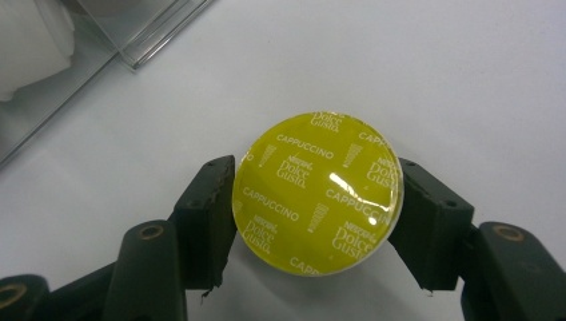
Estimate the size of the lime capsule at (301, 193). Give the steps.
True size ~ 4.8 cm
Endpoints: (232, 193), (402, 193)
Size in pixels = 402 - 232 = 170 px
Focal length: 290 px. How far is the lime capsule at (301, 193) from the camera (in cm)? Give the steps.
Depth = focal length * true size / size in pixels = 290 * 4.8 / 170 = 8.2 cm
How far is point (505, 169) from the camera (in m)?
0.129
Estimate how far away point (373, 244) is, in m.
0.075
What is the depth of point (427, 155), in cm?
13.1
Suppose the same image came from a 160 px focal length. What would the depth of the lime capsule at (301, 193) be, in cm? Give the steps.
Depth = focal length * true size / size in pixels = 160 * 4.8 / 170 = 4.5 cm
